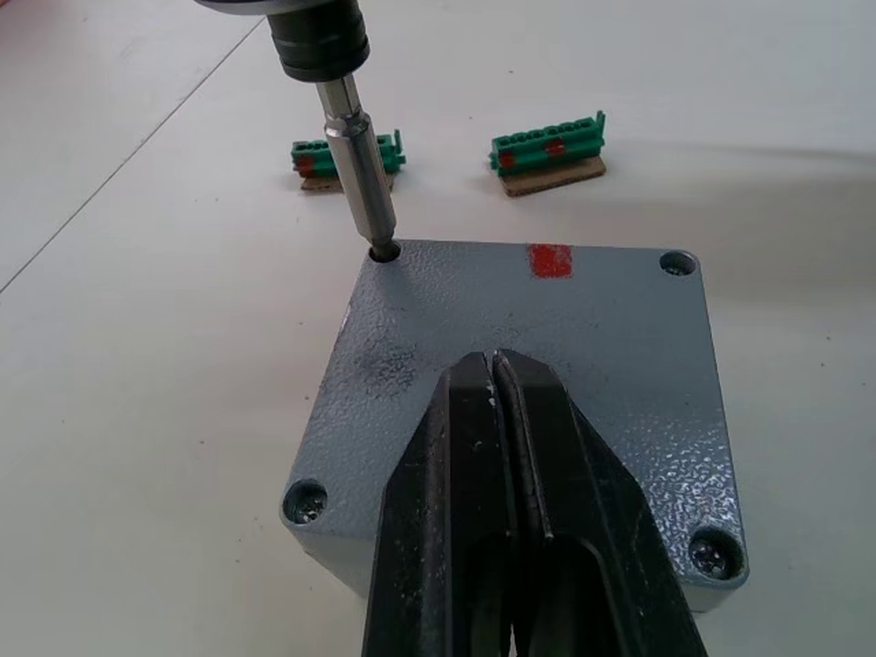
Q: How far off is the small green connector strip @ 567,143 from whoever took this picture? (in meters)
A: The camera is 0.22 m from the small green connector strip @ 567,143.
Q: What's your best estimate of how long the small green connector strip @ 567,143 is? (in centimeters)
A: Maybe 5 cm.
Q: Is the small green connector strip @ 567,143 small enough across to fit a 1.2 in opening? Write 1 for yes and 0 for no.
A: 1
